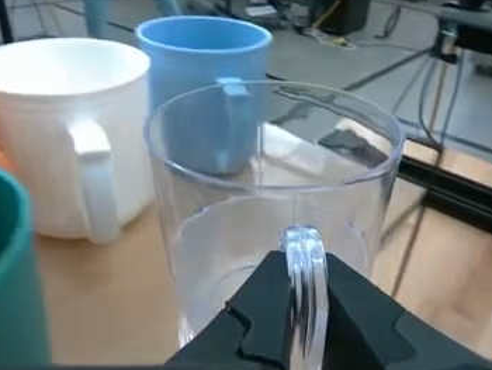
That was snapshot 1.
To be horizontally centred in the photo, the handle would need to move right.
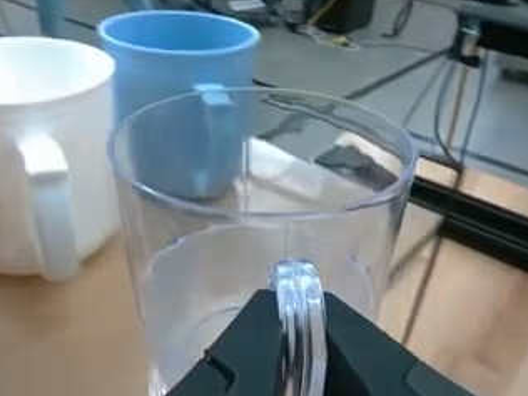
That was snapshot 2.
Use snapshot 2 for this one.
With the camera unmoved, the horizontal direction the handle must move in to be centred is right.
